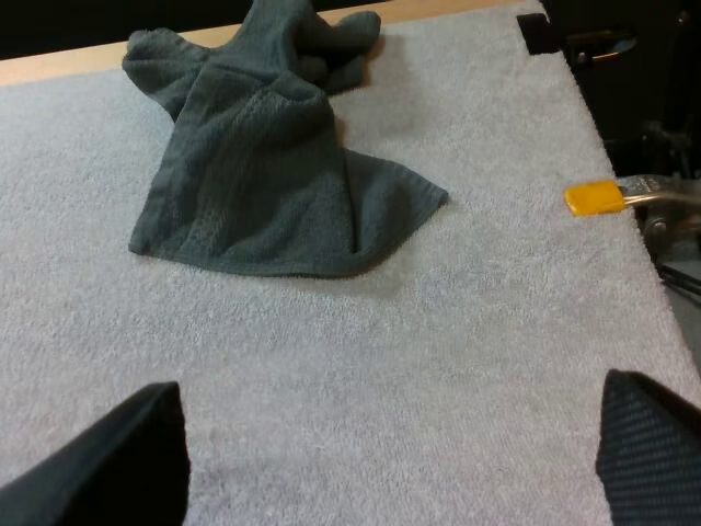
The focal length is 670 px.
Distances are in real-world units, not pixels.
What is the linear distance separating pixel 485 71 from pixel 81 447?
0.53m

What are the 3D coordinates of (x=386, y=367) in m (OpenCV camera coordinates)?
(0.015, 0.053, 0.374)

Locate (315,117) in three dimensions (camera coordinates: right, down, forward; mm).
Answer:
(-33, -119, 513)

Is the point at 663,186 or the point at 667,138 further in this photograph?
the point at 667,138

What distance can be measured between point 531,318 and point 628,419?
288mm

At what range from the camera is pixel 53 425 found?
378 mm

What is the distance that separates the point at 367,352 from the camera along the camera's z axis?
38.3 cm

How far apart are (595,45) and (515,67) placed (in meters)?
0.09

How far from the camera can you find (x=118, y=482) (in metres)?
0.08

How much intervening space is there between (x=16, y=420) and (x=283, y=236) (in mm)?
194

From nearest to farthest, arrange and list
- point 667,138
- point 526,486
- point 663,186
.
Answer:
point 526,486, point 663,186, point 667,138

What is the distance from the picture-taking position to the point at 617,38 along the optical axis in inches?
22.93

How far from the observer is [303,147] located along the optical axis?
51.1 cm

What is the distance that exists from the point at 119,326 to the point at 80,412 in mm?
62

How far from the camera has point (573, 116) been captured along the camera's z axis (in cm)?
50.1

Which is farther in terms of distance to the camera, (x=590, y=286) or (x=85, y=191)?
(x=85, y=191)

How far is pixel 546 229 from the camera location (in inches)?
16.88

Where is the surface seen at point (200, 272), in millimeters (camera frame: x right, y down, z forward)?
(-105, 0, 445)

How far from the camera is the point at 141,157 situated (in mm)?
544

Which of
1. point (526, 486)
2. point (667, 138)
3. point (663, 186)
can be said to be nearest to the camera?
point (526, 486)

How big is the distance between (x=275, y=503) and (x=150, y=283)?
7.29 inches

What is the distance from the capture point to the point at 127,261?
463 mm
